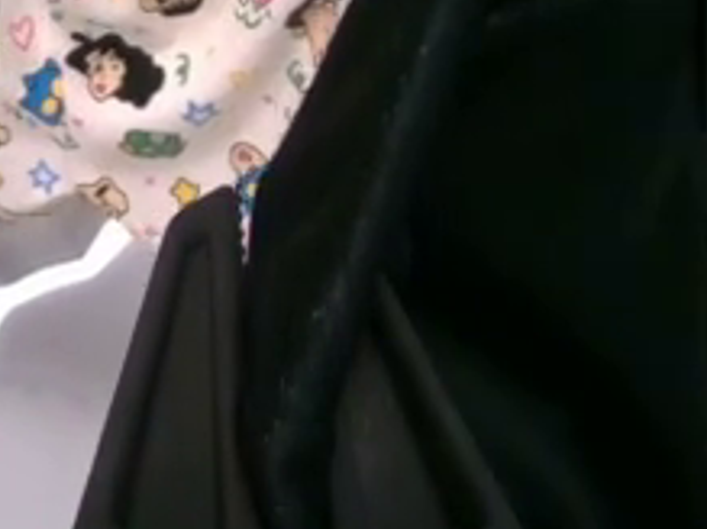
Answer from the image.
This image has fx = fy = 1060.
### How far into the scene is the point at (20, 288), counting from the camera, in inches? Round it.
63 inches

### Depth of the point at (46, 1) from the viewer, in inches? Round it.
25 inches

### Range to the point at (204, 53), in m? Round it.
0.66 metres

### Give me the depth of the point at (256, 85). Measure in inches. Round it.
27 inches

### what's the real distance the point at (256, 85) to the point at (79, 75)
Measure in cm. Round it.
12 centimetres

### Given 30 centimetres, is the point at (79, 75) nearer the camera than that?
no

